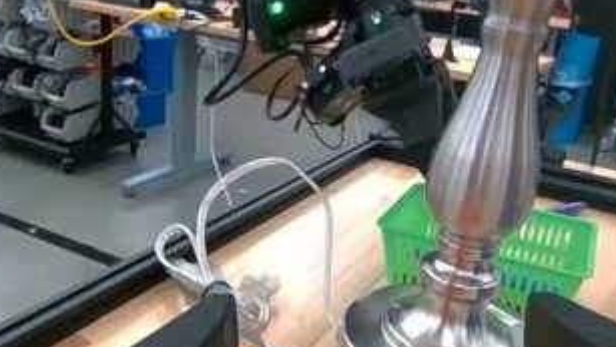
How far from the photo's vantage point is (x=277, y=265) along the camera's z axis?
510 mm

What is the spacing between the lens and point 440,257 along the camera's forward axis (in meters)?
0.362

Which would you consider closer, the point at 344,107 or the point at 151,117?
the point at 344,107

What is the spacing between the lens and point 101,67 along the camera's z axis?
276.9 centimetres

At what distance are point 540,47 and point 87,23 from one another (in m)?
2.522

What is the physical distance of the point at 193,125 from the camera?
2.851m

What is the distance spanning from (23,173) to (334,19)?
2.354 metres

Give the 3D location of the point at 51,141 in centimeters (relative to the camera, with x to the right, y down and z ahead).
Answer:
(-107.2, -13.1, 275.7)

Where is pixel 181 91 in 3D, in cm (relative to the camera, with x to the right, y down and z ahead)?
(-53.0, -34.2, 277.9)

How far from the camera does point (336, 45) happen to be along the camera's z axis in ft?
1.775

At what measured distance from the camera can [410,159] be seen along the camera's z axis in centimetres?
79.7

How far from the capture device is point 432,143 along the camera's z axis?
0.492m

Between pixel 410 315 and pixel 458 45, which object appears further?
pixel 458 45

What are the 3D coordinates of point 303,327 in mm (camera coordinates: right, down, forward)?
(-3, 104, 433)

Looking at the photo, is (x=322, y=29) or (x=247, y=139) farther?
(x=247, y=139)

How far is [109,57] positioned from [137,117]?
38.1cm

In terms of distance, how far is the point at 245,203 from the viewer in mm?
567

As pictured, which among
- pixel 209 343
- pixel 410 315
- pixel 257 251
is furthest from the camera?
pixel 257 251

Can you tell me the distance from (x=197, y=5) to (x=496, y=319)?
85.84 inches

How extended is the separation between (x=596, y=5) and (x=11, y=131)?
296.8 centimetres

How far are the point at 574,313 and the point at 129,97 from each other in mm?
3029

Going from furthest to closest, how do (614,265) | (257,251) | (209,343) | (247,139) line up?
(247,139)
(614,265)
(257,251)
(209,343)

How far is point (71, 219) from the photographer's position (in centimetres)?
227.4
